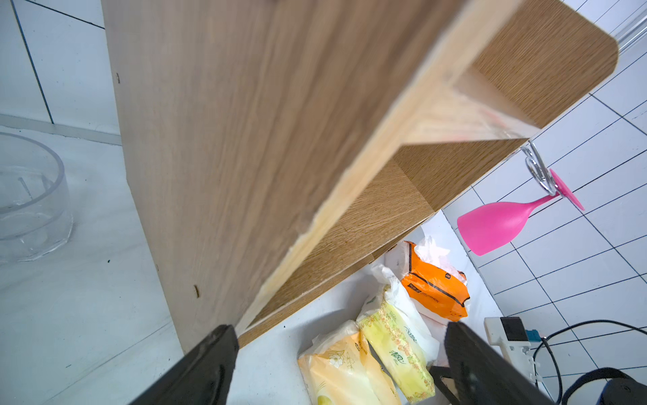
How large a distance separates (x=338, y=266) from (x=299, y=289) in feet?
0.14

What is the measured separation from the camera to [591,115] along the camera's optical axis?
555 millimetres

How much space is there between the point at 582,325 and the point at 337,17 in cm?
85.7

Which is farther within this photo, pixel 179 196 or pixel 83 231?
pixel 83 231

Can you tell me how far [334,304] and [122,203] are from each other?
321 mm

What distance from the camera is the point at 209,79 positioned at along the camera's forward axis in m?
0.07

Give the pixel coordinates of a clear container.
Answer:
[28,203]

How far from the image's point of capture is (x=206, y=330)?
14.2 centimetres

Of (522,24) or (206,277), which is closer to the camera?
(206,277)

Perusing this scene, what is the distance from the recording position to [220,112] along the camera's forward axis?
0.07 m

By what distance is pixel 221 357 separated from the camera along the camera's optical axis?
3.34 inches

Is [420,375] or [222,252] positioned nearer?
[222,252]

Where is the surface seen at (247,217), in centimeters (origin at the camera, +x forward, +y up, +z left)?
(7.0, -0.4, 2.7)

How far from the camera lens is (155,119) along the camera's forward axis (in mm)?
128

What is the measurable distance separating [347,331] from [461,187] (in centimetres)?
24.1

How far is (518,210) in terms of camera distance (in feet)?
1.31

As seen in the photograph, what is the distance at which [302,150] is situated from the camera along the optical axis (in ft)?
0.15

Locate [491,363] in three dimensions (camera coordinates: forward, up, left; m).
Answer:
(0.068, -0.045, -0.048)
